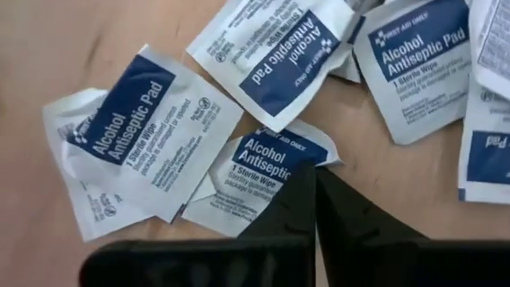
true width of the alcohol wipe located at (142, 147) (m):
0.034
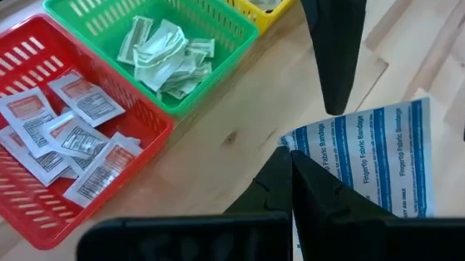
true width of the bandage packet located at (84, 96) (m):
0.031
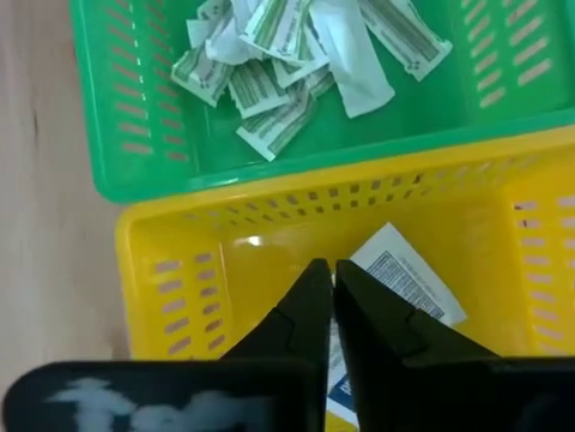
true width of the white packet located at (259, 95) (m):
0.019
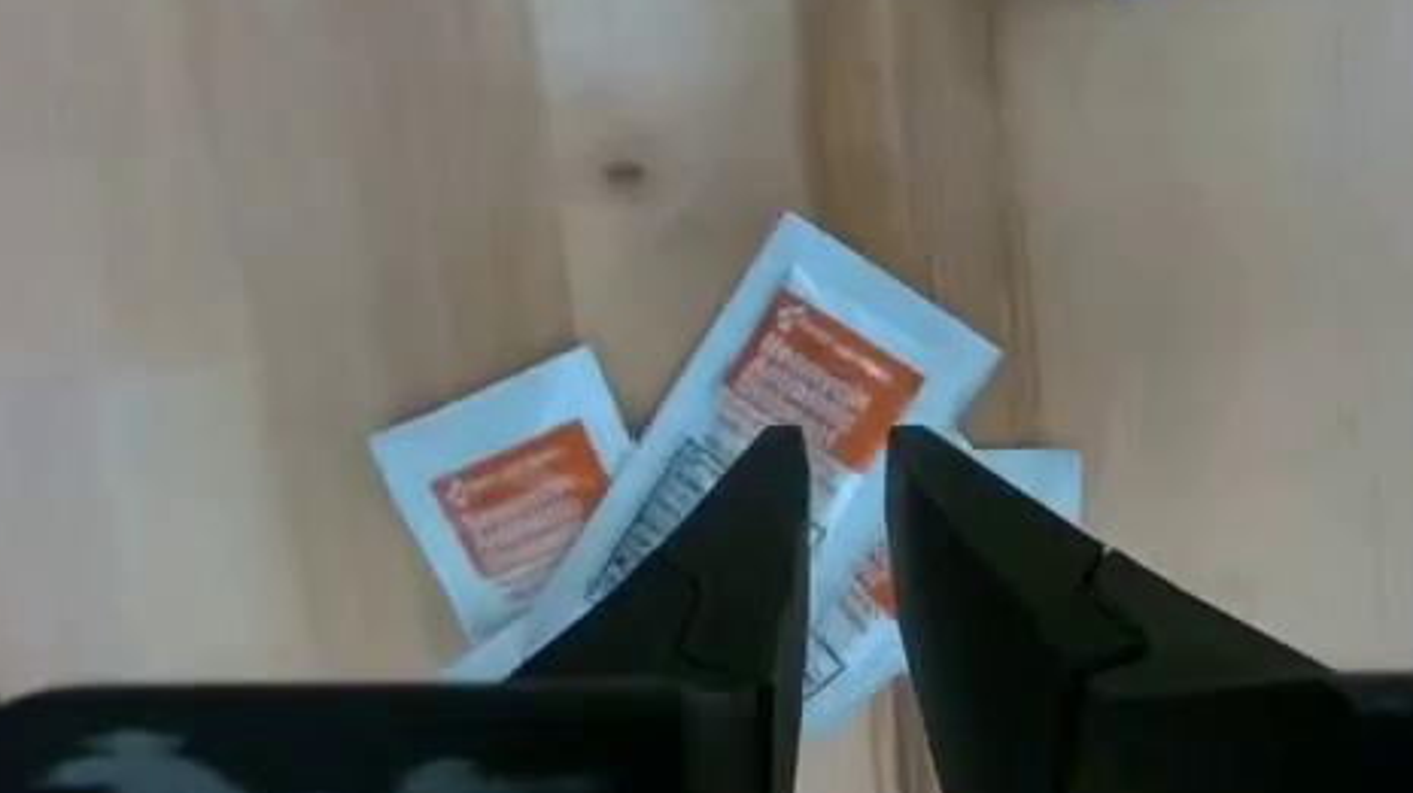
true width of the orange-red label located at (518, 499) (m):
0.016
